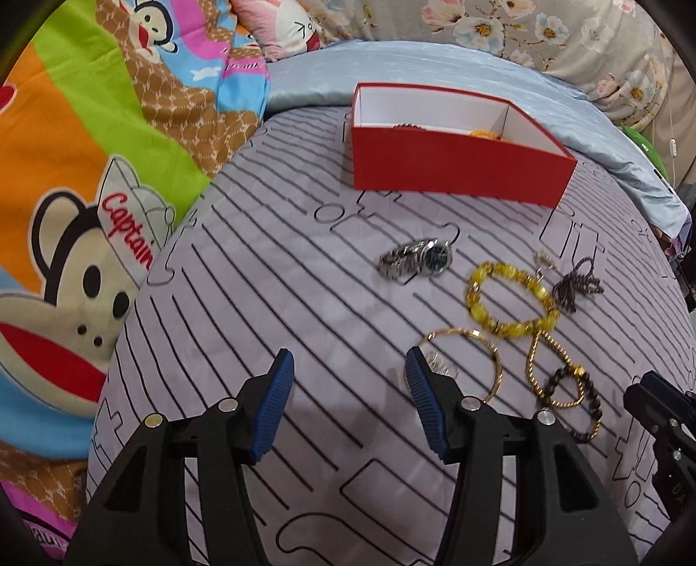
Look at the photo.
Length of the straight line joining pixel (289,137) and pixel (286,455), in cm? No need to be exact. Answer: 36 centimetres
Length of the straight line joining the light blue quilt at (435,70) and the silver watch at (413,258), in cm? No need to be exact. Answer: 61 centimetres
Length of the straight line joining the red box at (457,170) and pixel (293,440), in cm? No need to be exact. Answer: 24 centimetres
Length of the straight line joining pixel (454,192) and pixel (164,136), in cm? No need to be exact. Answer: 36 centimetres
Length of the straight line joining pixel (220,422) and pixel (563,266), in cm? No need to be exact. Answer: 27 centimetres
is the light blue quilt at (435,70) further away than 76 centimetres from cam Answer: no
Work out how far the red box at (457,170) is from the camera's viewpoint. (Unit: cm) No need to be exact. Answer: 21 centimetres
